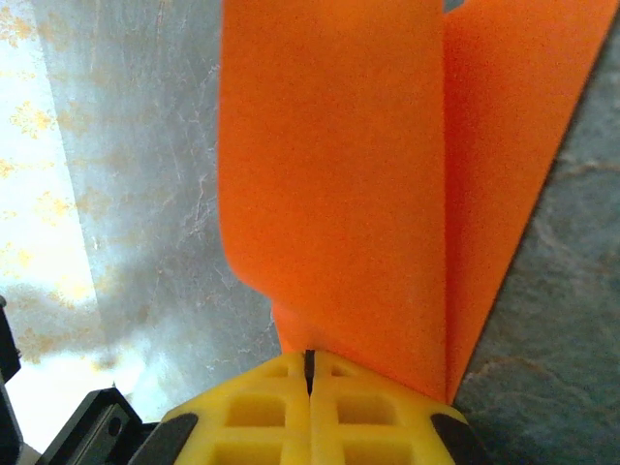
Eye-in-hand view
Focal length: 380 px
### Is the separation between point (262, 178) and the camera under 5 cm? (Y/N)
N

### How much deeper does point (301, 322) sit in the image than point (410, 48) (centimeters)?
3.8

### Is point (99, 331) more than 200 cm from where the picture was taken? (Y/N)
N

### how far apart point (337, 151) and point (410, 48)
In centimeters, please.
2.2

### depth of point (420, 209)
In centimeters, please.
6.2

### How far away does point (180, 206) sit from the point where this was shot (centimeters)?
16.8

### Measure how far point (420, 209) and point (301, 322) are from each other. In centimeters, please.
4.7

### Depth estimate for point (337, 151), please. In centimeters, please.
7.1

